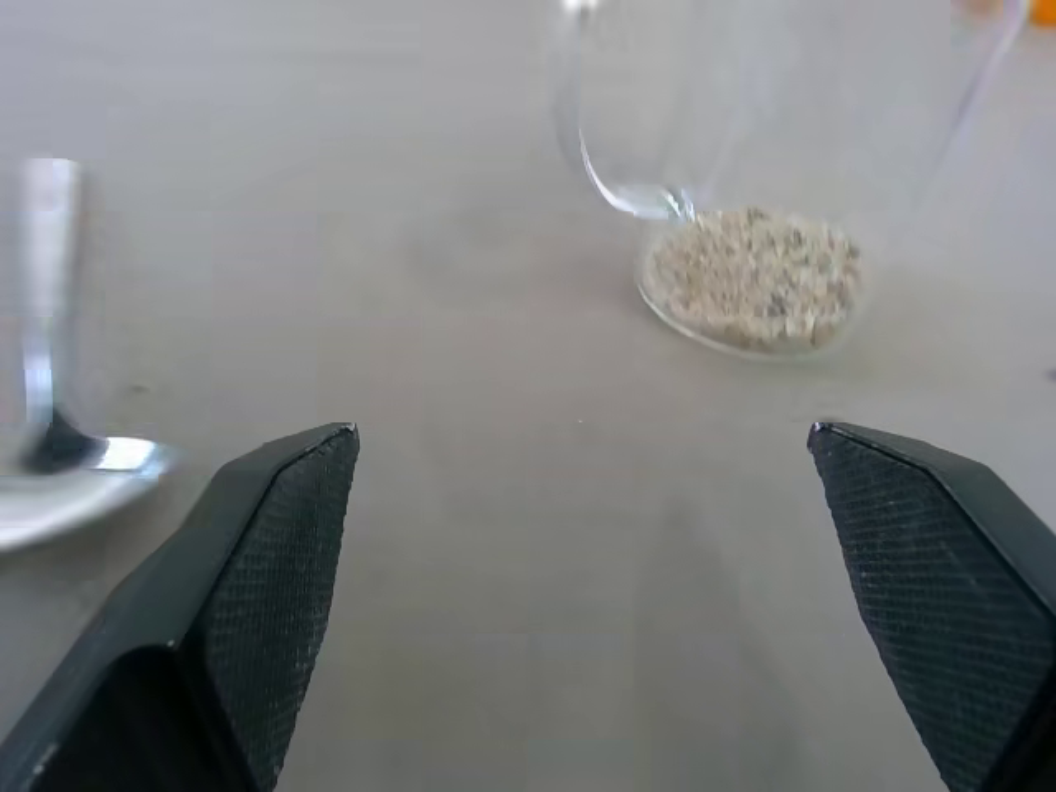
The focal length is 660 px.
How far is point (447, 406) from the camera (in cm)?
14.1
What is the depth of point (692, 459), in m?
0.135
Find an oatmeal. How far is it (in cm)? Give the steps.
Position in the image: (753, 278)
Edges: (653, 254), (854, 303)
Span in the image = sqrt((854 - 653)^2 + (303 - 254)^2) = 207 px
Actual span: about 5.5 cm
Distance from the camera = focal length * actual span / span in the image = 660 * 5.5 / 207 = 17.5 cm
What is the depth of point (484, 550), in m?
0.114
